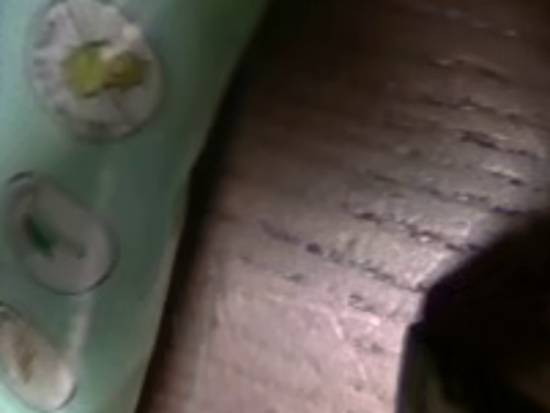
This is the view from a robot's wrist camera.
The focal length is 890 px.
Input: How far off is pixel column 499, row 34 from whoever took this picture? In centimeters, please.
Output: about 8.6 cm
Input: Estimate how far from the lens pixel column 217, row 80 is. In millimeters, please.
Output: about 77 mm
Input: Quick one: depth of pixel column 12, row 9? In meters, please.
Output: about 0.072 m
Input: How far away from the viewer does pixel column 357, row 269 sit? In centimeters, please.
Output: about 10.3 cm
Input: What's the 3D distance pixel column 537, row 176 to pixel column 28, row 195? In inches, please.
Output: about 1.9 in
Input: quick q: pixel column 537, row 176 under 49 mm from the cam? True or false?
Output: false
